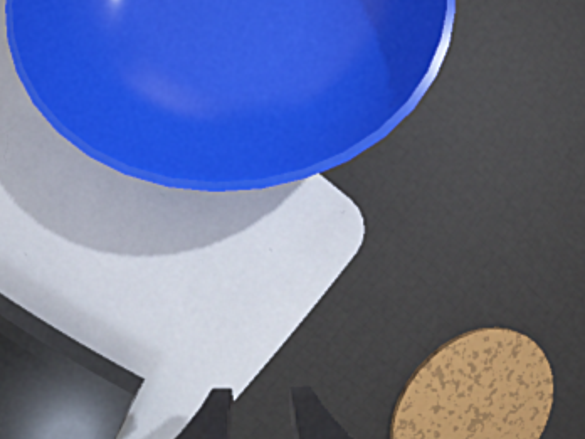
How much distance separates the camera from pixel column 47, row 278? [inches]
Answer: 7.0
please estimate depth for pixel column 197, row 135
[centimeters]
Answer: 16.9
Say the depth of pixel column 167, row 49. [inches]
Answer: 7.0
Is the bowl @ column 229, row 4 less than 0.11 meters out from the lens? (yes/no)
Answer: no
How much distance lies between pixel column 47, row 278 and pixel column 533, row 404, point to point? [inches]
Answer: 9.8
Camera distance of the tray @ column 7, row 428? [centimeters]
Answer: 17.4
